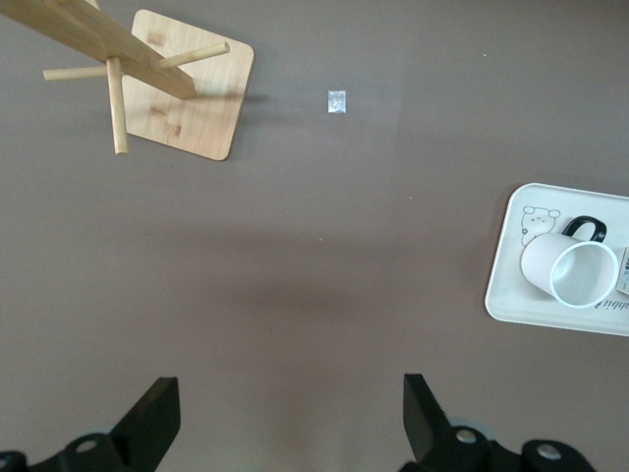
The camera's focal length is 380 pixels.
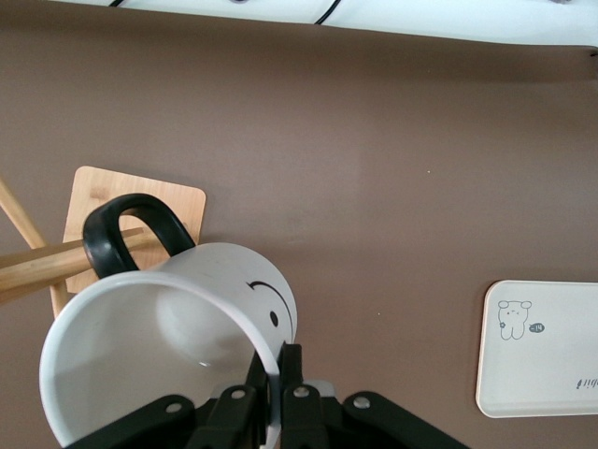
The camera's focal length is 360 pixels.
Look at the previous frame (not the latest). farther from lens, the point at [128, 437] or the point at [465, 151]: point at [465, 151]
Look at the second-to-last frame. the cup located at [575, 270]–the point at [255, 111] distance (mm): 549
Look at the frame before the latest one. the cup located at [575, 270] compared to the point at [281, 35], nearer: point at [281, 35]
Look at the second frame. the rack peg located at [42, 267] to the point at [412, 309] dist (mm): 470
